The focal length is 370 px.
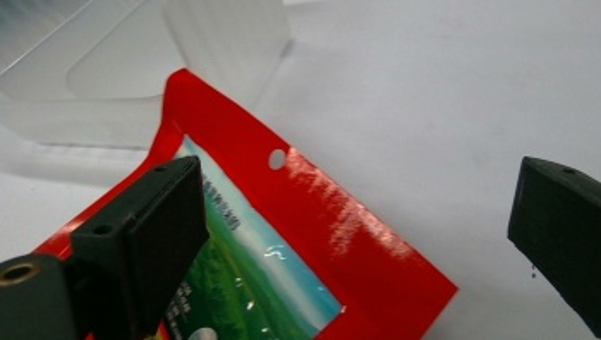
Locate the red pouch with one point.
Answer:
(304, 239)

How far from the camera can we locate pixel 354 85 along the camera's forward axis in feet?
0.751

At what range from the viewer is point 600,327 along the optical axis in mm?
66

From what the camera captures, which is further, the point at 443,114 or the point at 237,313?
the point at 443,114

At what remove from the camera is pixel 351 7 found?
0.291m

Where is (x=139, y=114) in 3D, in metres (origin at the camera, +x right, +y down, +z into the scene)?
(-0.089, -0.031, 0.212)

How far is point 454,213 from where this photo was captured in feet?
0.503

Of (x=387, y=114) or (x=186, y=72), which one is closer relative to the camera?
(x=186, y=72)

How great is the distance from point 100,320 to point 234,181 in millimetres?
91

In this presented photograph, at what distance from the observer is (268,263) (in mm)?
134

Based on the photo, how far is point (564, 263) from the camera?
75 millimetres

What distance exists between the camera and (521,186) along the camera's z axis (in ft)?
0.290

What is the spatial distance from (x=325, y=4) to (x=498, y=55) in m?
0.160

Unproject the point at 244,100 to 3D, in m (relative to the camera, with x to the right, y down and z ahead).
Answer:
(-0.034, -0.043, 0.234)

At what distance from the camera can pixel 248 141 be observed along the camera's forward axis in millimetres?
154

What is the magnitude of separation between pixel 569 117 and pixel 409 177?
0.077 metres

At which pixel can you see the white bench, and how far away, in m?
(491, 66), 0.198 m

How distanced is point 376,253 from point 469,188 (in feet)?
0.231

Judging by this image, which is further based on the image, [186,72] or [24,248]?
[24,248]
